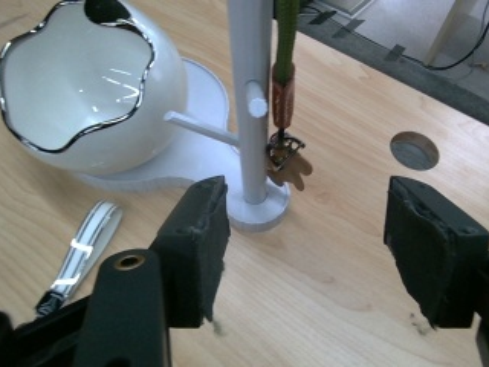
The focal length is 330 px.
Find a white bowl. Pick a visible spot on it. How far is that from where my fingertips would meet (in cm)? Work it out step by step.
Where the fingertips would meet: at (306, 202), depth ≈ 11.2 cm
White bowl: at (90, 77), depth ≈ 28.8 cm
Forward = object depth - fingertip depth = 28.8 - 11.2 = 17.6 cm
Right of the fingertips ≈ -17.4 cm
Down from the fingertips ≈ -9.9 cm
Straight-line distance = sqrt(forward^2 + right^2 + down^2) = sqrt(17.6^2 + (-17.4)^2 + (-9.9)^2) = 26.7 cm
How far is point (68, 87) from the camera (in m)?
0.289
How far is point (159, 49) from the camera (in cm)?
23.0
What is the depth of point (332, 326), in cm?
23.9
